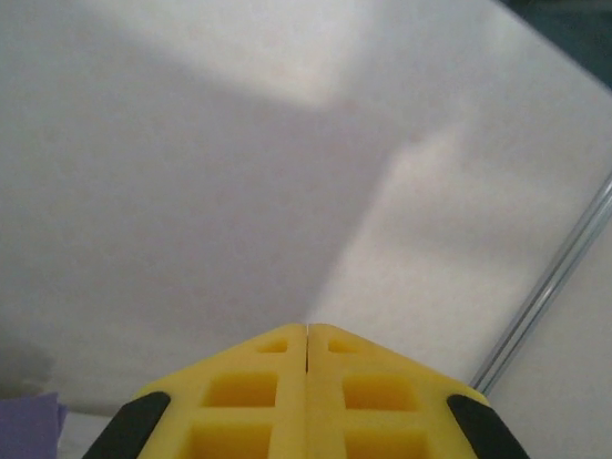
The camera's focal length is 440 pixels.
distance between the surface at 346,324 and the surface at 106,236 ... 48 centimetres
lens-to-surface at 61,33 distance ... 55 centimetres
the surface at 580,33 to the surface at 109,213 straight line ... 397 centimetres
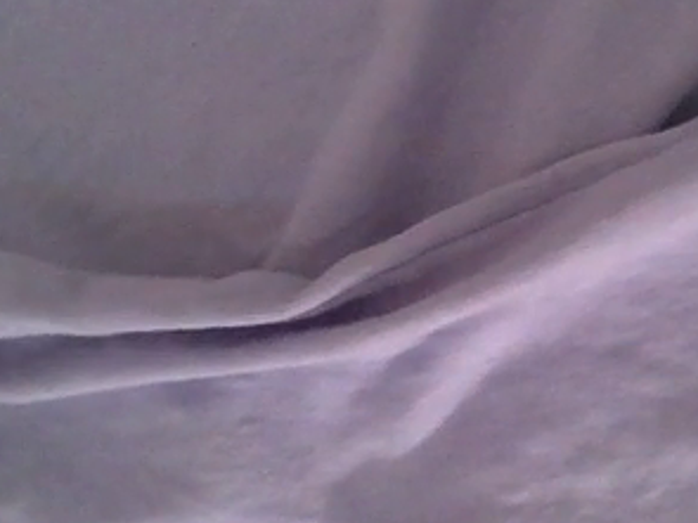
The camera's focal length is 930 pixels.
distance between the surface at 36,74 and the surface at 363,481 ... 11 centimetres
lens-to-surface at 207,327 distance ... 20 centimetres
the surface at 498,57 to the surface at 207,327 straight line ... 8 centimetres
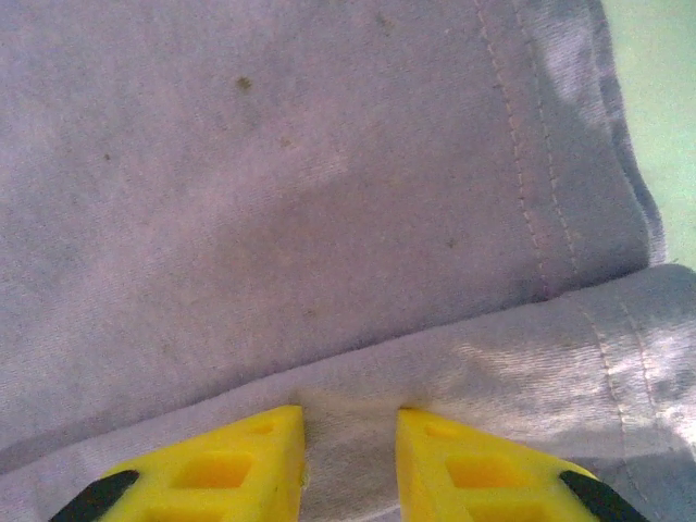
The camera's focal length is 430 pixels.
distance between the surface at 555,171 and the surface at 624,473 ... 7 centimetres
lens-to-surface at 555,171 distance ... 9 centimetres
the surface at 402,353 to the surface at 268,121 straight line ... 6 centimetres
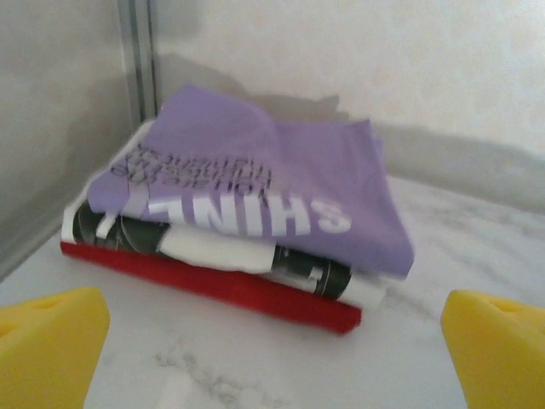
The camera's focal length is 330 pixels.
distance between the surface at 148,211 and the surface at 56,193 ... 21 centimetres
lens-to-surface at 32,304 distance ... 8 centimetres
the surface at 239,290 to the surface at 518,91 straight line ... 38 centimetres
